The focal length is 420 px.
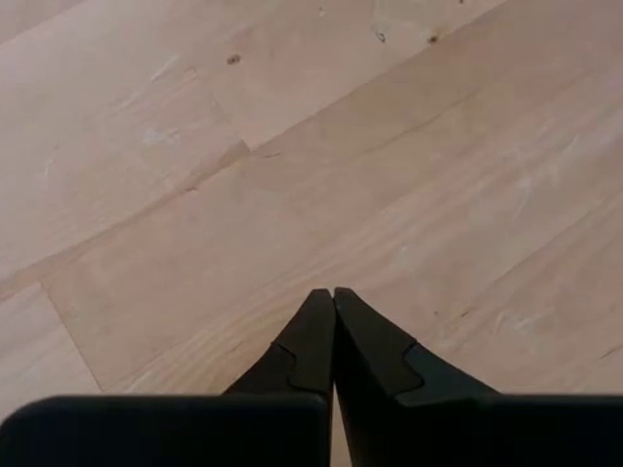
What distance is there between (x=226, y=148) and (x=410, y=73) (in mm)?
81

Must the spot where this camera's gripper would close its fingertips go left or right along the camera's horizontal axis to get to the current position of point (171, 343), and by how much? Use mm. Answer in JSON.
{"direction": "left", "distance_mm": 51}

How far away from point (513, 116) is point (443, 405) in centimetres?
16.1

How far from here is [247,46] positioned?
0.162 meters

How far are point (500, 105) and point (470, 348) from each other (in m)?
0.098

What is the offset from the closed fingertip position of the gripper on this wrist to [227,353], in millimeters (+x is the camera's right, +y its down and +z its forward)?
(-32, 20, 31)

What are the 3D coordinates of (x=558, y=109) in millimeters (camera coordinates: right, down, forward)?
(103, -52, 181)

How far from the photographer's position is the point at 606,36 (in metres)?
0.193

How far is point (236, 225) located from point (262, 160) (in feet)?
0.086

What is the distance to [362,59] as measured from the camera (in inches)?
6.66

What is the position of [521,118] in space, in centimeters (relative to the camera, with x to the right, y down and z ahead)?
(8.6, -4.7, 17.7)

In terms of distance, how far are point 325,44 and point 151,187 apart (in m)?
0.088

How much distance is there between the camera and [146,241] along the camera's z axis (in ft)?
0.467

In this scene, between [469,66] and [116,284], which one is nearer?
[116,284]

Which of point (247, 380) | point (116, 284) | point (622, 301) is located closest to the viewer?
point (247, 380)

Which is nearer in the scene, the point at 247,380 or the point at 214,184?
the point at 247,380

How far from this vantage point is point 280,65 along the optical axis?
0.533 ft

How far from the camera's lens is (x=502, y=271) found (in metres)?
0.163

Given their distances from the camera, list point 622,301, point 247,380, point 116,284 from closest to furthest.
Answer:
point 247,380, point 116,284, point 622,301

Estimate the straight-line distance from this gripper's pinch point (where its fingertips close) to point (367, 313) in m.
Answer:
0.021

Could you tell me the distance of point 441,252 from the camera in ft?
0.526

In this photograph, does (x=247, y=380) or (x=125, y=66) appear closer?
(x=247, y=380)

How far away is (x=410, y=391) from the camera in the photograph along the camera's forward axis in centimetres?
5.9

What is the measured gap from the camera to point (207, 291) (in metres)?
0.143

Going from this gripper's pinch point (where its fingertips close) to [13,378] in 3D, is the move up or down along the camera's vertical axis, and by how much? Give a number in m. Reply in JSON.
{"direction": "down", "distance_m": 0.026}

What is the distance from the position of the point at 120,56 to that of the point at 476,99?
14.0cm

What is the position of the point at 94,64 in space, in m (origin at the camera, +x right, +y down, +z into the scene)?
(-0.080, -0.062, 0.150)
